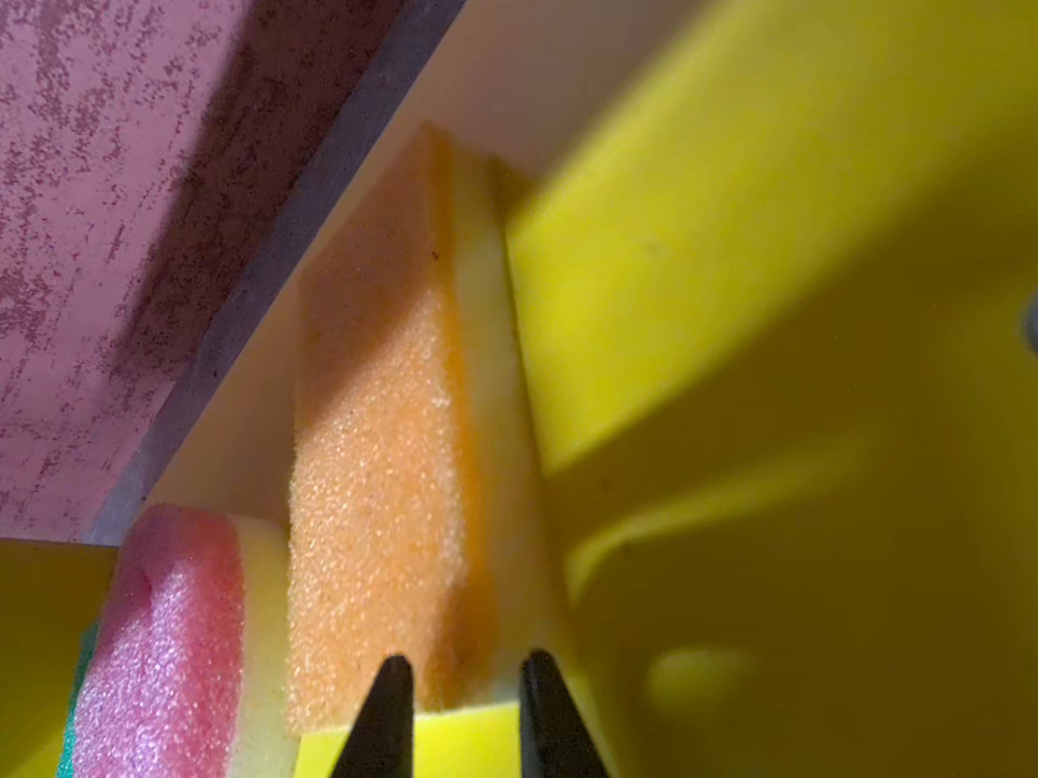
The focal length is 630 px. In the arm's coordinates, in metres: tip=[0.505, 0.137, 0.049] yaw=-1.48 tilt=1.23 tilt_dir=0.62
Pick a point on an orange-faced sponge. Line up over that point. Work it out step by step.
Orange-faced sponge: at (421, 573)
Going straight down, the gripper lands at: (468, 684)
Offset right in the picture ≈ -0.012 m
Offset up in the picture ≈ 0.016 m
Picture right, in the arm's axes = (cos(yaw), sin(yaw)) = (cos(-1.48), sin(-1.48)) = (0.091, -0.996)
Picture up, in the arm's axes = (-sin(yaw), cos(yaw)) = (0.996, 0.091)
Move = offset right × picture right + offset up × picture up = -0.012 × (0.091, -0.996) + 0.016 × (0.996, 0.091) = (0.015, 0.013) m
New position = tip + move = (0.505, 0.137) + (0.015, 0.013) = (0.520, 0.150) m
Distance to move = √(0.015² + 0.013²) = 0.01985 m
Lined up already (within 0.02 m)? 0.01985 < 0.02, so yes
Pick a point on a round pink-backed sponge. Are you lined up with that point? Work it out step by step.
Round pink-backed sponge: at (160, 698)
Going straight down, the gripper lands at: (468, 684)
Offset right in the picture ≈ -0.101 m
Offset up in the picture ≈ -0.003 m
Picture right, in the arm's axes = (cos(yaw), sin(yaw)) = (cos(-1.48), sin(-1.48)) = (0.091, -0.996)
Picture up, in the arm's axes = (-sin(yaw), cos(yaw)) = (0.996, 0.091)
Move = offset right × picture right + offset up × picture up = -0.101 × (0.091, -0.996) + (-0.003) × (0.996, 0.091) = (-0.012, 0.100) m
New position = tip + move = (0.505, 0.137) + (-0.012, 0.100) = (0.493, 0.237) m
Distance to move = √((-0.012)² + 0.100²) = 0.101 m
Lined up (within 0.02 m)? 0.101 ≥ 0.02, so no
